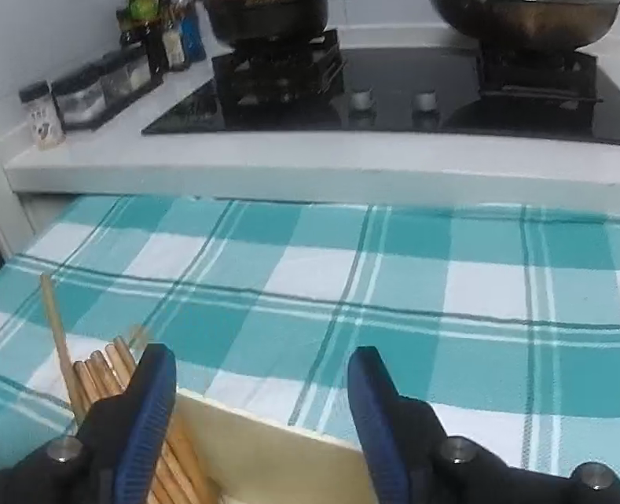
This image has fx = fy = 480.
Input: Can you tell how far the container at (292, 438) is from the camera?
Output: About 20.1 centimeters from the camera.
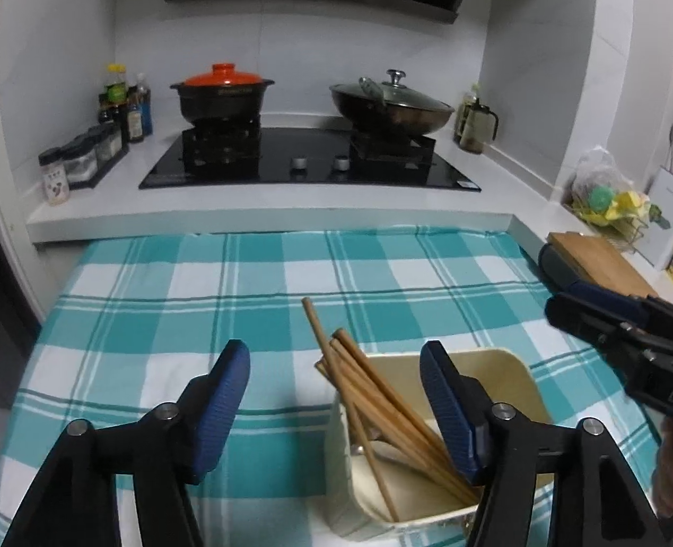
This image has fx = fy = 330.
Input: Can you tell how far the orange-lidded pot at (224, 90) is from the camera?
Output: About 58.1 centimeters from the camera.
